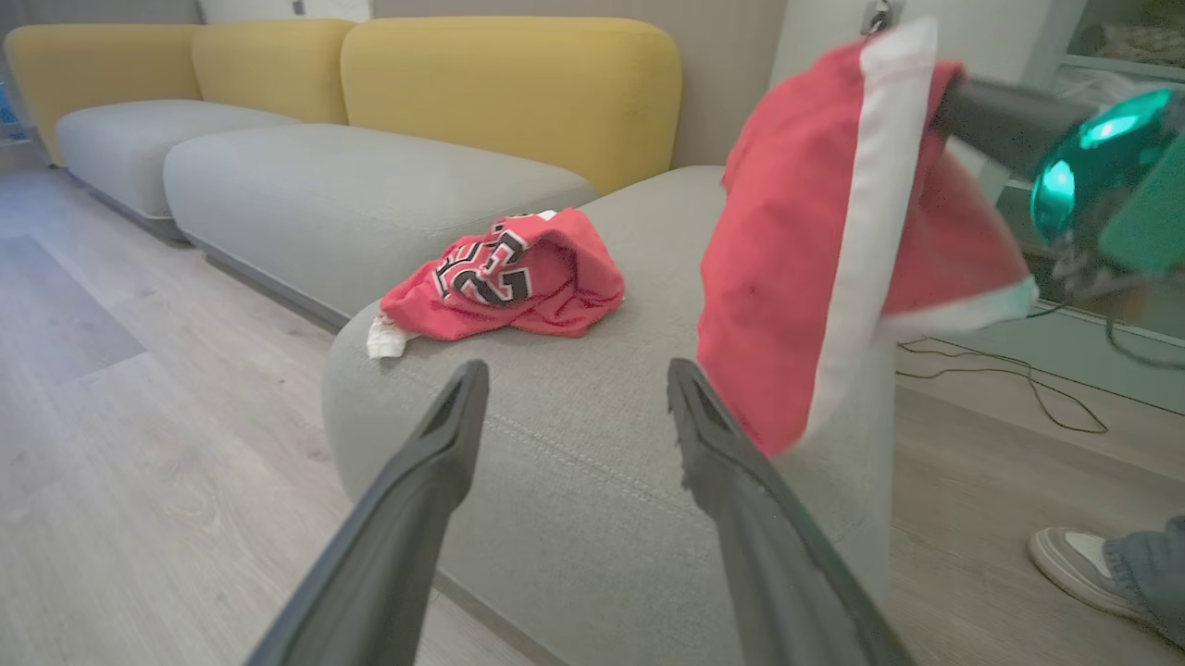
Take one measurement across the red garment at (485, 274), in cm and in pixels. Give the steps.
Actual span ≈ 20.5 cm
Edges: (409, 277), (618, 271)
Span in the image = sqrt((618 - 409)^2 + (277 - 271)^2) = 209 px
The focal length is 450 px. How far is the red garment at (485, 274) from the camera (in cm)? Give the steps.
Depth = focal length * actual span / span in the image = 450 * 20.5 / 209 = 44.1 cm
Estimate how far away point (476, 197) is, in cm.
84.3
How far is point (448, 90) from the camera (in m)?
1.31
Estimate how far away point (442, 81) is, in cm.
131.1
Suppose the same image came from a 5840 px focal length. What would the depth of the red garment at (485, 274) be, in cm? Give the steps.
Depth = focal length * actual span / span in the image = 5840 * 20.5 / 209 = 572.8 cm
